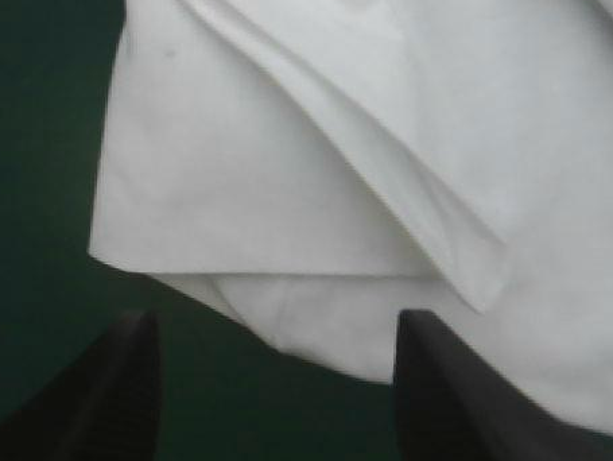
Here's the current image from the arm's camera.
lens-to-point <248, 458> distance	0.215 metres
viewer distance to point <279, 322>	0.194 metres
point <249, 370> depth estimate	0.204 metres
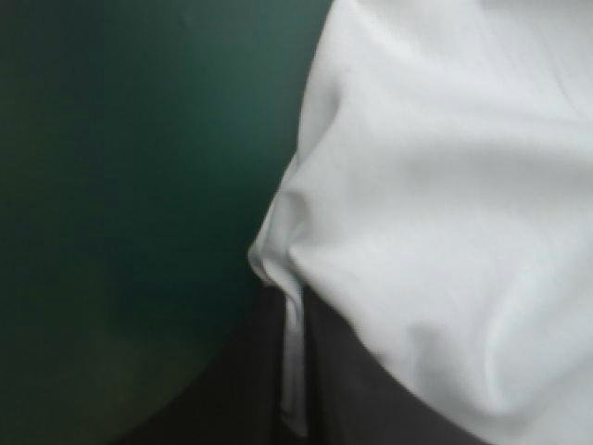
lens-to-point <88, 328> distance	0.117 metres
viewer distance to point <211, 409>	0.067 metres
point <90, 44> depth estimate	0.112 metres
